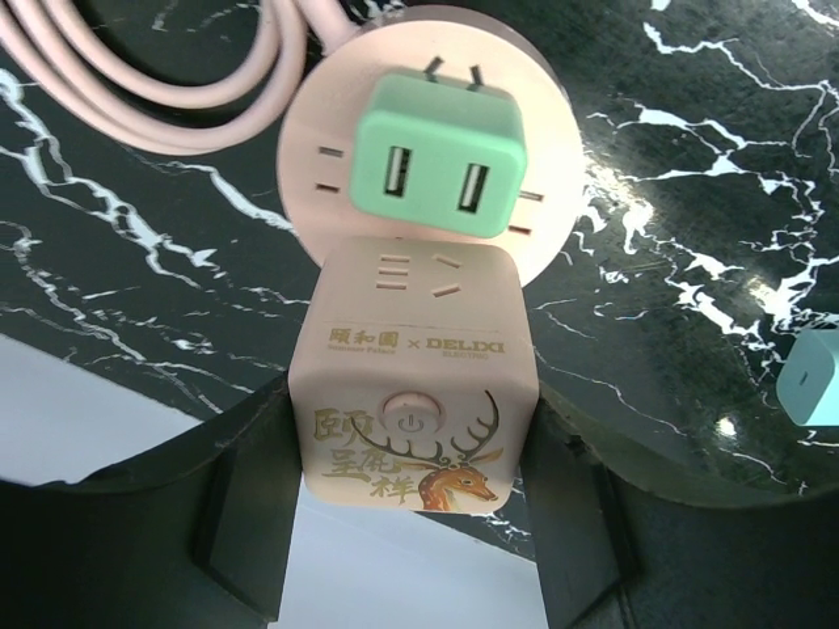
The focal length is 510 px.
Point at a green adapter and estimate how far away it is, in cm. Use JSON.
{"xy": [439, 151], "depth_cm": 11.6}
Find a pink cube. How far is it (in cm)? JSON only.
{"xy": [413, 393], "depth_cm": 11.1}
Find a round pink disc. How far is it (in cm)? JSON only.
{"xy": [557, 157], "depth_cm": 15.5}
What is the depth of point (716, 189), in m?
0.189
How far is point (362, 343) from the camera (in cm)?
11.3
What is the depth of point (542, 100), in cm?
14.7
